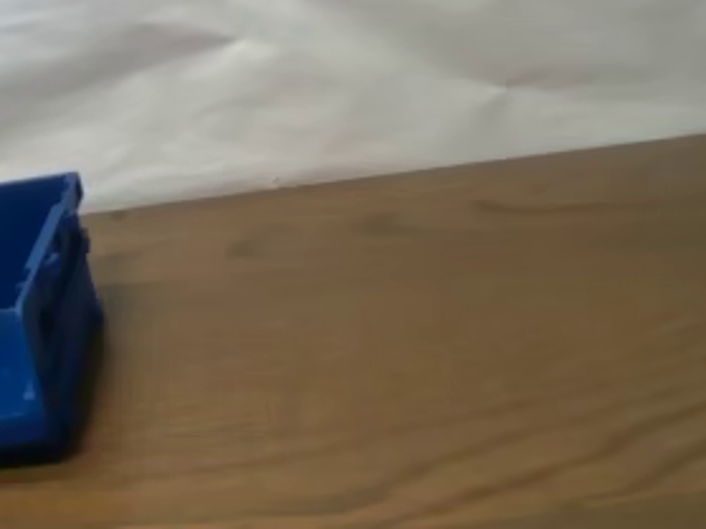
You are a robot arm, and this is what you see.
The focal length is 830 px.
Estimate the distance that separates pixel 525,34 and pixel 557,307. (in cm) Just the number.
22.8
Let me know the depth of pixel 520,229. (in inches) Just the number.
21.5
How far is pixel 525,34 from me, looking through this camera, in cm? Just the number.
59.8
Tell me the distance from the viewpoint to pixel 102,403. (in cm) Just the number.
40.7
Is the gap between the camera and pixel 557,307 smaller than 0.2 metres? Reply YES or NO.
NO.
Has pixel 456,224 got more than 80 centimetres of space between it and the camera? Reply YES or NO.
NO.
